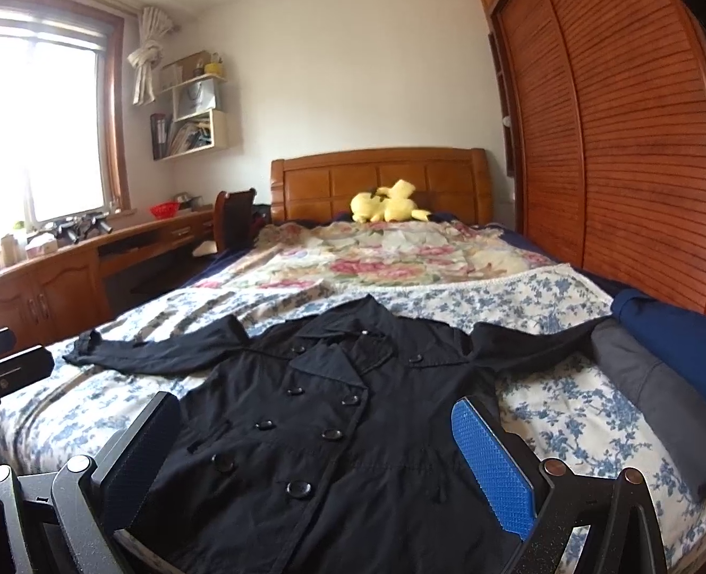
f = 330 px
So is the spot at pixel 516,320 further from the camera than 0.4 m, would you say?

Yes.

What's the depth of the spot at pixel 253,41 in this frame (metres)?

1.874 m.

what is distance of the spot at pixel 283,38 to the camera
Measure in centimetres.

185.6 cm.

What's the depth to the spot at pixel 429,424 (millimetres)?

386 mm.

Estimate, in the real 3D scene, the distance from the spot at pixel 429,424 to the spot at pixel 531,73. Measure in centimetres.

166.2 cm.

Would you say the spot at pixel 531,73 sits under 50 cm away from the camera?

No.

